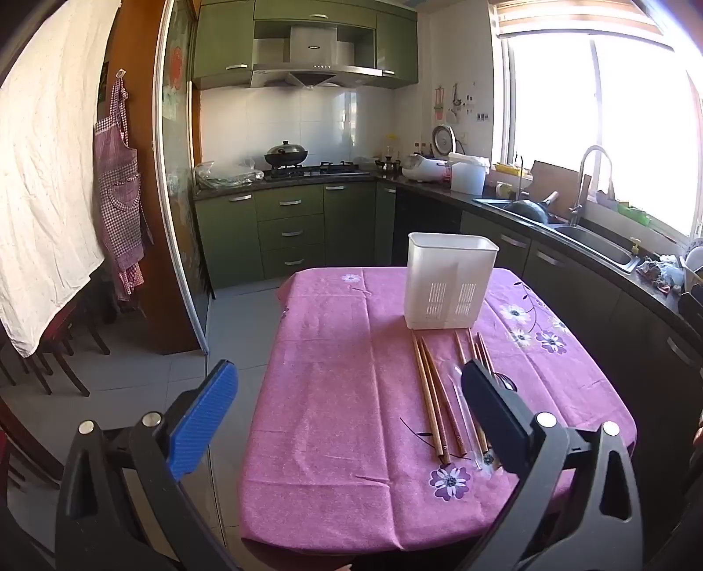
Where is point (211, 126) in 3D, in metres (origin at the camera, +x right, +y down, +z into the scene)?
(-1.079, -1.279, 1.655)

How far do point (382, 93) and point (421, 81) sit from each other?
1.436ft

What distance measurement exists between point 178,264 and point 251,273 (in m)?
0.792

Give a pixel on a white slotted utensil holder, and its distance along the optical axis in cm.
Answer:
(451,286), 40.9 cm

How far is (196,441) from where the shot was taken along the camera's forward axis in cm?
7.0

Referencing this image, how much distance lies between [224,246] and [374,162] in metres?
1.386

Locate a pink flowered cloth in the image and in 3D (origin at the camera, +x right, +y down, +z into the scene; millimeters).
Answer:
[343, 395], at (-7, 143, 338)

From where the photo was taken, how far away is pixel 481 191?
52.41 inches

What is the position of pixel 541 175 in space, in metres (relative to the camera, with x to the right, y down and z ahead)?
(1.074, -0.628, 1.119)

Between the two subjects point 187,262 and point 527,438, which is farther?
point 187,262

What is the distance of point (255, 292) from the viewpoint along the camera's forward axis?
1.941 meters

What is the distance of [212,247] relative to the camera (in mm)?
1653

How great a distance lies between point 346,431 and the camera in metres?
0.290

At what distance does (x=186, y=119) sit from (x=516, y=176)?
213.4cm

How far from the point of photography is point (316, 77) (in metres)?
1.530

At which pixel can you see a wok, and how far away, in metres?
(286, 156), 1.681 metres

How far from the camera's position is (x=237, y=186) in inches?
61.34

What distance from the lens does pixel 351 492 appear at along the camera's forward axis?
8.70 inches

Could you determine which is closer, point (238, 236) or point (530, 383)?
point (530, 383)

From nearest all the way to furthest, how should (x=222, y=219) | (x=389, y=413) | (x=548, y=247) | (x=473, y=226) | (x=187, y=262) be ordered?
(x=389, y=413), (x=548, y=247), (x=473, y=226), (x=187, y=262), (x=222, y=219)
